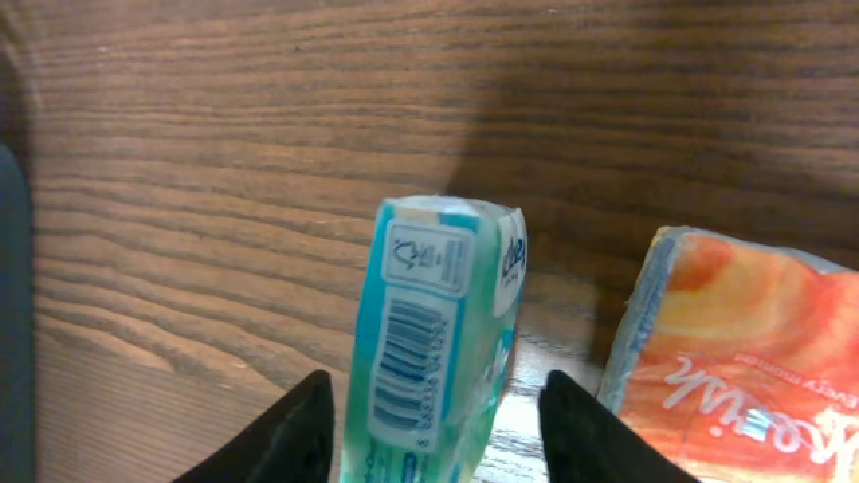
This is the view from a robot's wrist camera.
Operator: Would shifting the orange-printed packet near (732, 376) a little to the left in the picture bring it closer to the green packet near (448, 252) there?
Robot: yes
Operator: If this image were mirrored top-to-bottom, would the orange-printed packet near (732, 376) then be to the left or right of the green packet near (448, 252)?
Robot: right
